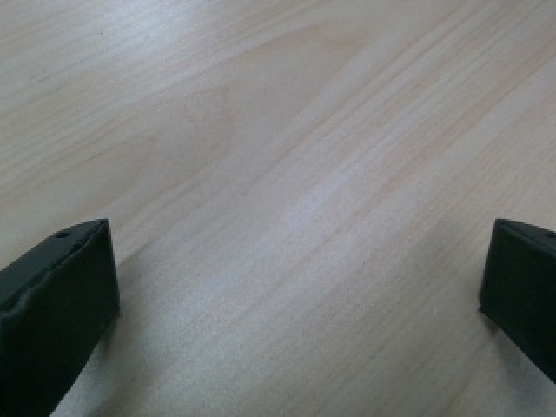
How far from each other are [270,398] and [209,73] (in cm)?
10.7

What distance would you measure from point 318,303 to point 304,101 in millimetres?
69

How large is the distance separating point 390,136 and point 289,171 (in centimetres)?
3.6

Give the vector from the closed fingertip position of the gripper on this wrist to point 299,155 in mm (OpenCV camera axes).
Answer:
(2, -24, 7)

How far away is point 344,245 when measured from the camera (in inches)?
4.25

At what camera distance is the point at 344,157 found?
12.1 centimetres

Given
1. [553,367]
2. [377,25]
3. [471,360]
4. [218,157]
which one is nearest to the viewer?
[553,367]

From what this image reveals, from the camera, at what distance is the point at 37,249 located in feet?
0.224

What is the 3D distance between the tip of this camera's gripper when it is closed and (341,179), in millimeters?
23

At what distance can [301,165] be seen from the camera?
119 mm

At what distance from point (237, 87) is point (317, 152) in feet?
0.124

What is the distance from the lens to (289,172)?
11.8cm

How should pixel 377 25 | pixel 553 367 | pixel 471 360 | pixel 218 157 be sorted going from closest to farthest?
pixel 553 367 → pixel 471 360 → pixel 218 157 → pixel 377 25

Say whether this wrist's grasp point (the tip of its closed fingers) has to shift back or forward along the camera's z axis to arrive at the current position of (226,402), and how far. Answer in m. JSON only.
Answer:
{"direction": "back", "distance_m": 0.025}

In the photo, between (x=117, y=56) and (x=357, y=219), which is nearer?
(x=357, y=219)

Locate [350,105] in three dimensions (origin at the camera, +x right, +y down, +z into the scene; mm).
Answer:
(25, -36, 131)

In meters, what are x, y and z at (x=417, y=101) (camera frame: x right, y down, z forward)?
(0.048, -0.037, 0.133)

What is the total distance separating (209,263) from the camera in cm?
10.4

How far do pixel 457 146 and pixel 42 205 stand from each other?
0.430ft

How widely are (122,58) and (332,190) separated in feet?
0.302

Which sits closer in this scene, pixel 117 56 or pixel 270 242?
pixel 270 242

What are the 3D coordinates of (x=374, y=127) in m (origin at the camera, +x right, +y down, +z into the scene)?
(0.032, -0.027, 0.127)

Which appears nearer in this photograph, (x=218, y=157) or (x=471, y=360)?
(x=471, y=360)

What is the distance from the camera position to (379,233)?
0.362 feet

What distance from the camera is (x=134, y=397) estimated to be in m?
0.088

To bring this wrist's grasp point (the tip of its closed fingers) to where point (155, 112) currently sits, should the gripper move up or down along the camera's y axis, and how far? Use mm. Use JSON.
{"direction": "up", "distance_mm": 40}

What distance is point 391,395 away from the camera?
0.301ft
